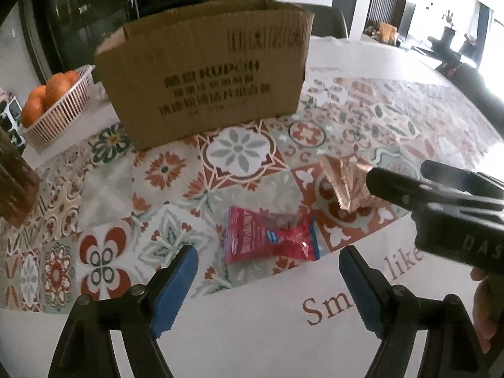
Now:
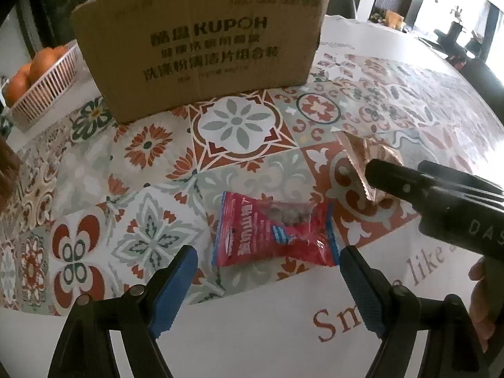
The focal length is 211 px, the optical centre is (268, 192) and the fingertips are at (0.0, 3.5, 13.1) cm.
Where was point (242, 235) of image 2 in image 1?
[244, 239]
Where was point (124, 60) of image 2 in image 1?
[143, 98]
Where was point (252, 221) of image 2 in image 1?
[251, 228]
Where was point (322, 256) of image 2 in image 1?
[305, 253]
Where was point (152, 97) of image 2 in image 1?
[167, 128]
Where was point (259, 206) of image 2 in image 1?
[257, 217]
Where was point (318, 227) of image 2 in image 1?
[304, 232]
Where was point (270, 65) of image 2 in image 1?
[264, 99]
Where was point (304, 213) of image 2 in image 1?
[292, 221]
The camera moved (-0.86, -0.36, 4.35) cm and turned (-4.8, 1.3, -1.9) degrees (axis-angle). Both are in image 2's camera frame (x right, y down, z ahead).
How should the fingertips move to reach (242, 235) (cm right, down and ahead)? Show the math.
Same point in image 1: (244, 239)
Lens distortion: small
Corrected for the turn = (244, 239) rotated by (4.8, -1.3, 1.9) degrees = (238, 220)
Disparity in y = 220 − 235 = -15 px
Pixels from centre = 220 − 192 = 28 px
Depth = (focal length × move down − pixels from centre × move ahead) ÷ disparity = (211 × (-0.36) − 28 × 4.35) ÷ (-15) = (-75.96 − 121.8) ÷ (-15) = -197.76 ÷ (-15) = 13.2 cm
Right of the camera = (x − centre x) × depth ÷ focal length = (242 − 268) × 13.2 ÷ 211 = -1.6 cm
Down from the camera = (y − centre y) × depth ÷ focal length = (235 − 192) × 13.2 ÷ 211 = 2.7 cm
From the fingertips = (right, down, depth) − fingertips = (-1.6, 2.7, 13.2) − (0.0, 3.5, 13.1) = (-1.6, -0.8, 0.1) cm
Would closing now pinch that exact spot? yes
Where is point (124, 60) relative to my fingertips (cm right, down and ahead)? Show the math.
Same point in image 1: (143, 98)
Lens distortion: too large to triangulate
Depth by eye ≈ 12.6 cm
Right of the camera ≈ -12.8 cm
Down from the camera ≈ -11.7 cm
From the fingertips = (right, down, depth) − fingertips = (-12.8, -11.7, 12.6) − (0.0, 3.5, 13.1) = (-12.8, -15.2, -0.5) cm
Would closing now pinch that exact spot? no
